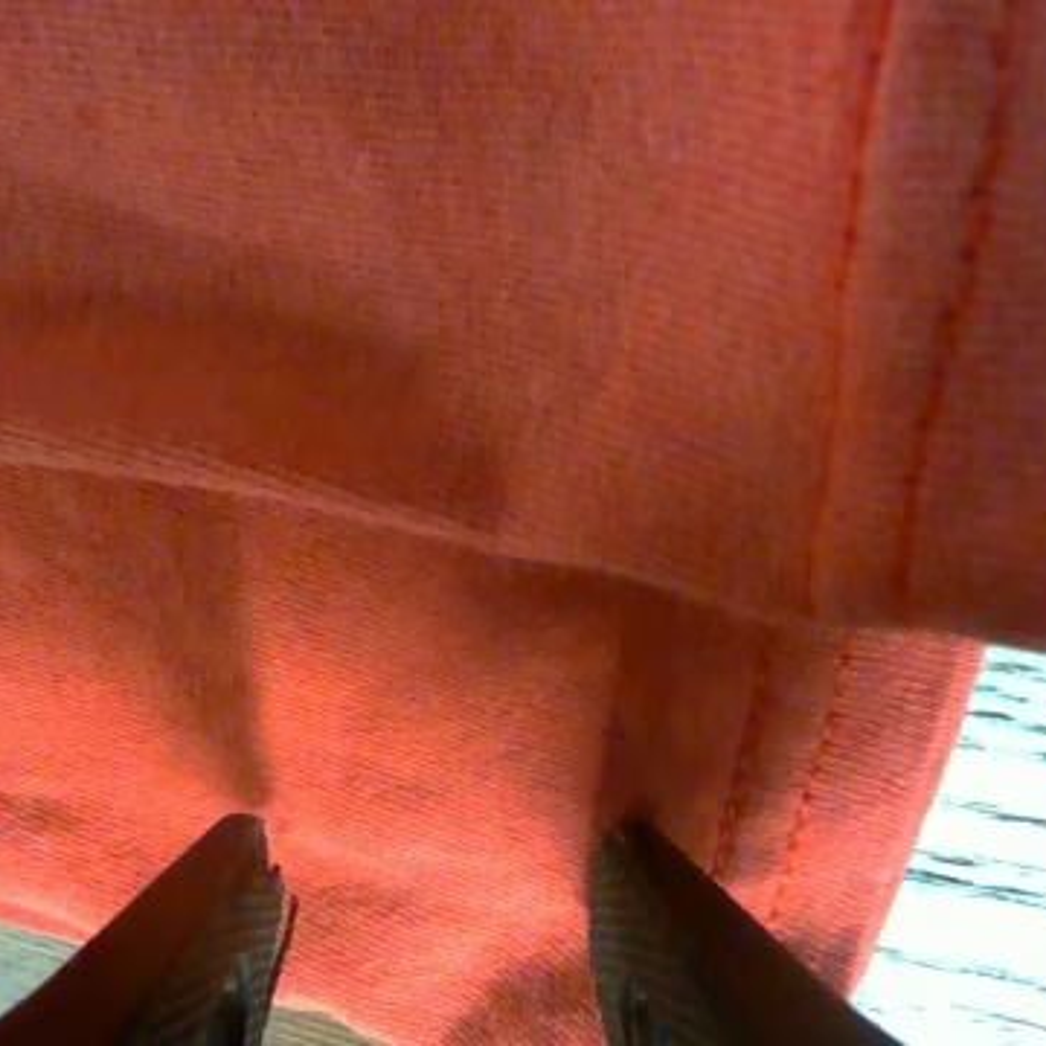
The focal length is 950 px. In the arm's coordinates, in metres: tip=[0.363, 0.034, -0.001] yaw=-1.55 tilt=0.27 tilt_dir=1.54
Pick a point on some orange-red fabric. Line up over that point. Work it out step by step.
Orange-red fabric: at (358, 419)
Where the gripper would land: (439, 838)
Offset right in the picture ≈ -0.008 m
Offset up in the picture ≈ 0.044 m
Picture right, in the arm's axes = (cos(yaw), sin(yaw)) = (cos(-1.55), sin(-1.55)) = (0.021, -1.000)
Picture up, in the arm's axes = (-sin(yaw), cos(yaw)) = (1.000, 0.021)
Move = offset right * picture right + offset up * picture up = -0.008 * (0.021, -1.000) + 0.044 * (1.000, 0.021) = (0.044, 0.009) m
New position = tip + move = (0.363, 0.034) + (0.044, 0.009) = (0.407, 0.043) m
Length of the move = sqrt(0.044^2 + 0.009^2) = 0.045 m
Already lined up (within 0.02 m)? 0.045 >= 0.02, so no
